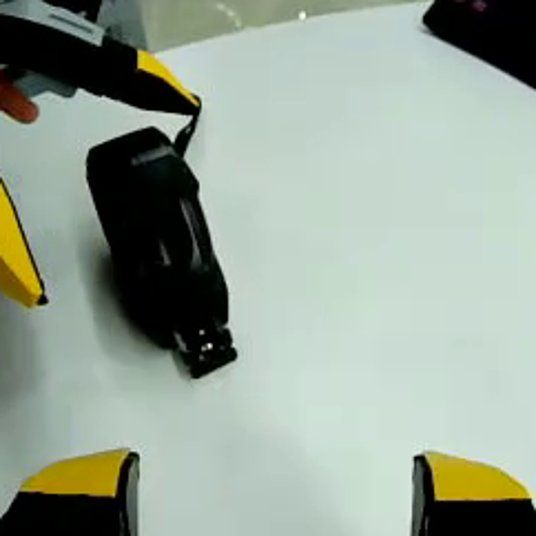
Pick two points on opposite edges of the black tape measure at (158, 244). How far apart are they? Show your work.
True size ≈ 11.0 cm
Endpoints: (137, 131), (180, 357)
Size in the image = sqrt((180 - 137)^2 + (357 - 131)^2) = 230 px
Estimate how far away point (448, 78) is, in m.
0.411
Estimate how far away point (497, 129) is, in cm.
34.6
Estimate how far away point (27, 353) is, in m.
0.225
